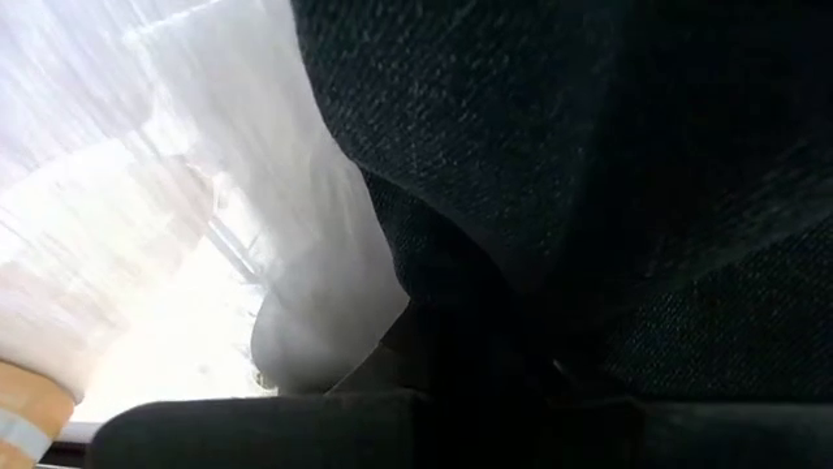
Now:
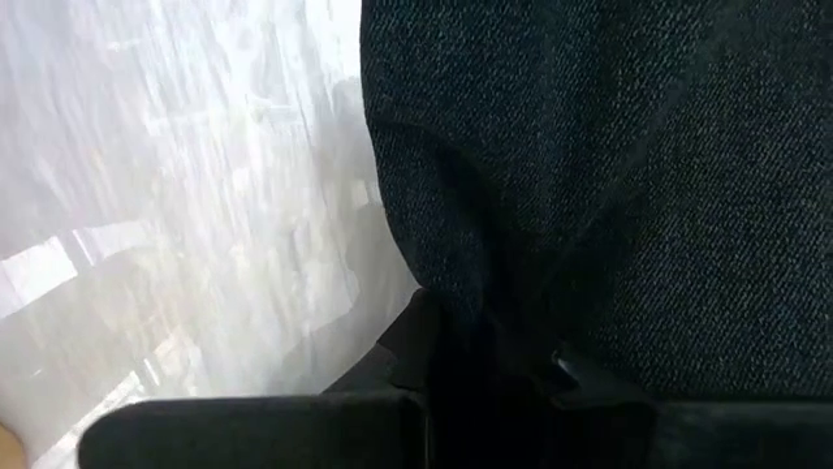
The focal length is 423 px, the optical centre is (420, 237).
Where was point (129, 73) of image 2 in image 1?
out of view
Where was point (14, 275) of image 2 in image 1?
out of view
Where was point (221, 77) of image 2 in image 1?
out of view
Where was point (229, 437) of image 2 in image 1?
on the gripper
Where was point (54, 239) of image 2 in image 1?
out of view
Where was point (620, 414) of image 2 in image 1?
on the gripper
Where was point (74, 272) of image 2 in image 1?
out of view
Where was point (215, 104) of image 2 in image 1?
out of view
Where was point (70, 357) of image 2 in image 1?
[34, 341]
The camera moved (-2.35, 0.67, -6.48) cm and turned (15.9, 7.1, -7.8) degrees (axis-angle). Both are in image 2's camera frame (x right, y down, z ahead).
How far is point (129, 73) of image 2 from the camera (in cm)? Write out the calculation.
In image 1: out of view, so can't triangulate
Estimated depth: about 13.7 cm
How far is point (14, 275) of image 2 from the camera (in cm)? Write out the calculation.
In image 1: out of view, so can't triangulate
Estimated depth: about 18.8 cm
